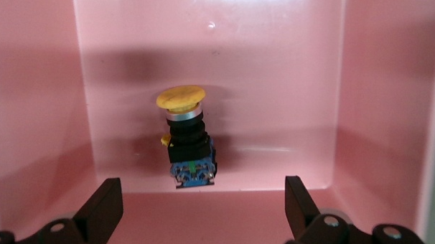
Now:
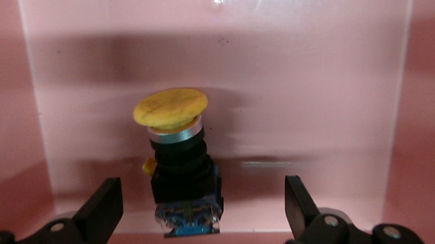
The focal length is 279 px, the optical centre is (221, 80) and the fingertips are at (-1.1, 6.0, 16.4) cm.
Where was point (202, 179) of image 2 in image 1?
[201, 146]
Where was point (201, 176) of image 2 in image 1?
[201, 144]
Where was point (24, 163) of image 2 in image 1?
[78, 139]
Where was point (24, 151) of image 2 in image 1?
[77, 132]
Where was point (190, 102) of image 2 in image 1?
[194, 94]
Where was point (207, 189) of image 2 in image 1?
[205, 153]
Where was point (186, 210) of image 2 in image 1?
[191, 168]
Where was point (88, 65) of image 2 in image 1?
[123, 71]
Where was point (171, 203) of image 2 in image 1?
[181, 163]
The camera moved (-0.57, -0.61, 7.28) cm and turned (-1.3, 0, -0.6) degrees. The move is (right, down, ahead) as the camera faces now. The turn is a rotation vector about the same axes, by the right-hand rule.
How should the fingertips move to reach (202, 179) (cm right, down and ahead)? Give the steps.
Match in image 1: (201, 146)
Lens distortion: small
Without the rotation = (201, 146) rotated by (1.3, 0, 0.6) degrees = (200, 139)
Disparity in y = 139 - 179 = -40 px
Pixels from centre = 139 - 80 = 59 px
Depth = (focal length × move down - pixels from centre × move ahead) / disparity = (279 × (-0.61) - 59 × 7.28) / (-40) = (-170.19 - 429.52) / (-40) = -599.71 / (-40) = 15.0 cm
Right of the camera = (x - centre x) × depth / focal length = (202 - 221) × 15.0 / 279 = -1.0 cm
Down from the camera = (y - centre y) × depth / focal length = (179 - 80) × 15.0 / 279 = 5.3 cm
Offset = (right, down, depth) - fingertips = (-1.0, 5.3, 15.0) - (-1.1, 6.0, 16.4) = (0.1, -0.7, -1.4) cm
If I closed now, would that point be between the fingertips? yes
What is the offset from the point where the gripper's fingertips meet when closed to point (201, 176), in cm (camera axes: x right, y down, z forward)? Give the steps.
Match in image 1: (201, 144)
Lens distortion: small
Without the rotation = (201, 144) rotated by (1.3, 0, 0.6) degrees = (200, 137)
Disparity in y = 137 - 176 = -39 px
Pixels from centre = 137 - 80 = 57 px
Depth = (focal length × move down - pixels from centre × move ahead) / disparity = (279 × (-0.61) - 57 × 7.28) / (-39) = (-170.19 - 414.96) / (-39) = -585.15 / (-39) = 15.0 cm
Right of the camera = (x - centre x) × depth / focal length = (201 - 221) × 15.0 / 279 = -1.1 cm
Down from the camera = (y - centre y) × depth / focal length = (176 - 80) × 15.0 / 279 = 5.2 cm
Offset = (right, down, depth) - fingertips = (-1.1, 5.2, 15.0) - (-1.1, 6.0, 16.4) = (0.0, -0.8, -1.4) cm
If I closed now, would that point be between the fingertips? yes
